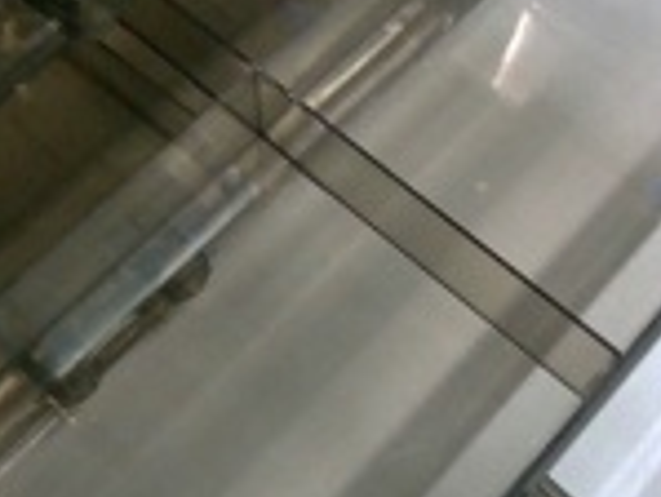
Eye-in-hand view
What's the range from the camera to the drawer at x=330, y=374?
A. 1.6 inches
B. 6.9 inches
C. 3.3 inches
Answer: B.
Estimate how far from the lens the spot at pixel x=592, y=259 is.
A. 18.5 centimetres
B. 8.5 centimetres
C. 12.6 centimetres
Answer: A.
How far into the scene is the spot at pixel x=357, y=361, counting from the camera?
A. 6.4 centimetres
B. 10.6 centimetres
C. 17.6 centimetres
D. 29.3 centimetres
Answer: C.
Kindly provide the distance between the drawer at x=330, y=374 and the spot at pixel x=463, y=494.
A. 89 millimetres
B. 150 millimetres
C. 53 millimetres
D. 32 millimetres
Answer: D.
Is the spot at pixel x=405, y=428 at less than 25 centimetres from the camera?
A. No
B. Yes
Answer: B.
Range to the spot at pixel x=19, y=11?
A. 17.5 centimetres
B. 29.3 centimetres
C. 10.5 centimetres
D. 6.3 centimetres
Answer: C.
